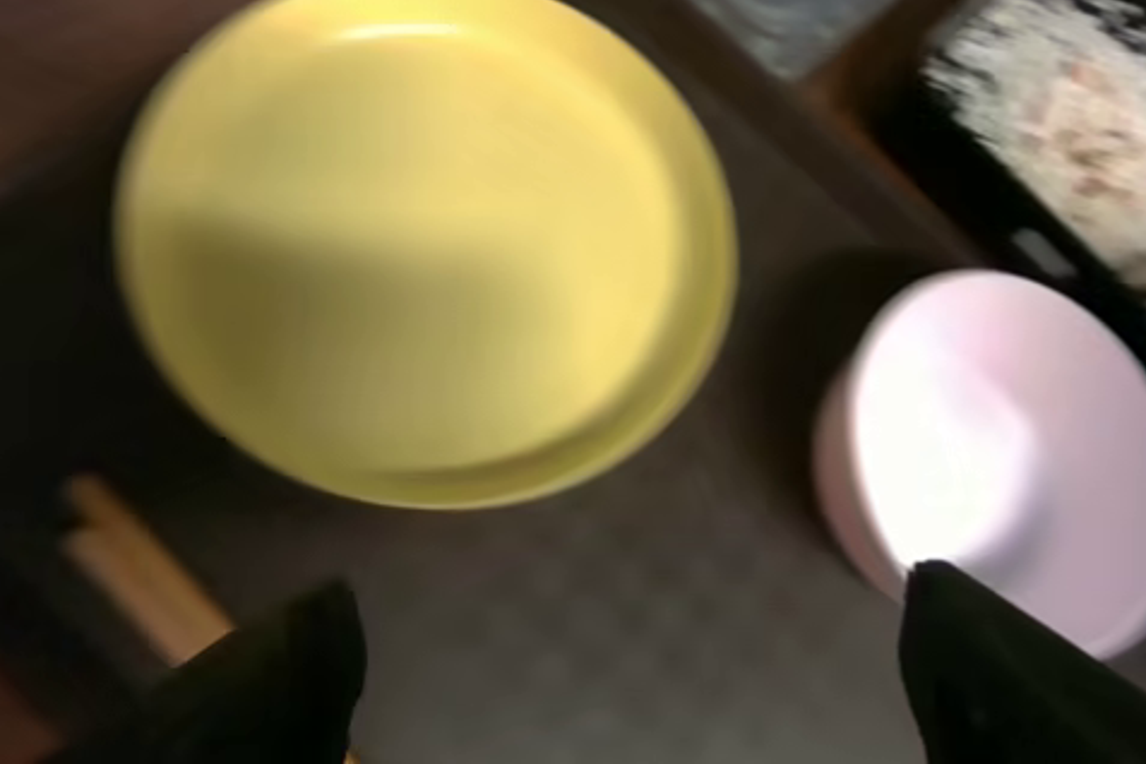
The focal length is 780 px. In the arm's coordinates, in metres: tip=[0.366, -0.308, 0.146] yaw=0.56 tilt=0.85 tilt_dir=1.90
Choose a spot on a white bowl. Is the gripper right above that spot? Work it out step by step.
White bowl: at (1003, 467)
Going straight down, the gripper lands at: (479, 618)
Gap right in the picture ≈ 0.188 m
Gap up in the picture ≈ 0.055 m
Picture right, in the arm's axes = (cos(yaw), sin(yaw)) = (cos(0.56), sin(0.56)) = (0.847, 0.531)
Picture up, in the arm's axes = (-sin(yaw), cos(yaw)) = (-0.531, 0.847)
Move = gap right · picture right + gap up · picture up = 0.188 · (0.847, 0.531) + 0.055 · (-0.531, 0.847) = (0.130, 0.146) m
New position = tip + move = (0.366, -0.308) + (0.130, 0.146) = (0.496, -0.162) m
Length of the move = √(0.130² + 0.146²) = 0.195 m
Lined up (within 0.02 m)? 0.195 ≥ 0.02, so no
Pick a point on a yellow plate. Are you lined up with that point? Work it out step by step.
Yellow plate: at (426, 215)
Going straight down, the gripper lands at: (479, 618)
Gap right in the picture ≈ -0.028 m
Gap up in the picture ≈ 0.127 m
Picture right, in the arm's axes = (cos(yaw), sin(yaw)) = (cos(0.56), sin(0.56)) = (0.847, 0.531)
Picture up, in the arm's axes = (-sin(yaw), cos(yaw)) = (-0.531, 0.847)
Move = gap right · picture right + gap up · picture up = -0.028 · (0.847, 0.531) + 0.127 · (-0.531, 0.847) = (-0.091, 0.093) m
New position = tip + move = (0.366, -0.308) + (-0.091, 0.093) = (0.275, -0.215) m
Length of the move = √((-0.091)² + 0.093²) = 0.130 m
Lined up (within 0.02 m)? 0.130 ≥ 0.02, so no
